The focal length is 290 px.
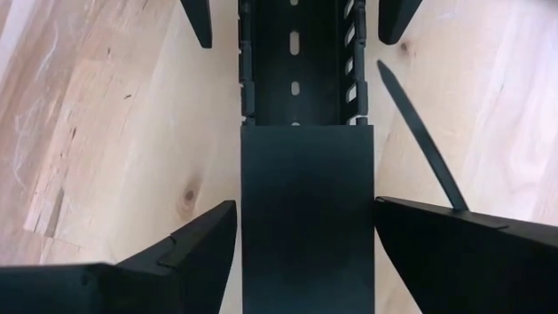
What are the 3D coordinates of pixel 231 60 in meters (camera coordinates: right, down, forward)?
(-0.026, -0.053, 0.158)

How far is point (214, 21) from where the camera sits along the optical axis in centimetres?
15.9

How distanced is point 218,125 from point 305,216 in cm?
7.9

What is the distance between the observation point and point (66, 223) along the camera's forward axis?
0.511 ft

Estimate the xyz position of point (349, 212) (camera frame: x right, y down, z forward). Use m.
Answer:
(0.025, 0.020, 0.103)

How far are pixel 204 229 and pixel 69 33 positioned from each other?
0.154 meters

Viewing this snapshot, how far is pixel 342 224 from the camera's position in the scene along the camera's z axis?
0.103m

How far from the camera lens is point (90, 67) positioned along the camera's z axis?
158mm

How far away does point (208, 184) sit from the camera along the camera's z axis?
0.156 m

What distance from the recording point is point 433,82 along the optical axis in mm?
157

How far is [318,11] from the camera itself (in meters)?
0.138

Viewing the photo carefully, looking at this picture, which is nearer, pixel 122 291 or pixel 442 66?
pixel 122 291

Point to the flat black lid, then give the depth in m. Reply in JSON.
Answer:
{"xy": [306, 201], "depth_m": 0.104}

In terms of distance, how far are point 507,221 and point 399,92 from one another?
0.348 ft

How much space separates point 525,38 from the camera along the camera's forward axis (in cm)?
15.8

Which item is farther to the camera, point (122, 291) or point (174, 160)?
point (174, 160)

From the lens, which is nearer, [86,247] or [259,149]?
[259,149]

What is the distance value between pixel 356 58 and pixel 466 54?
0.281ft
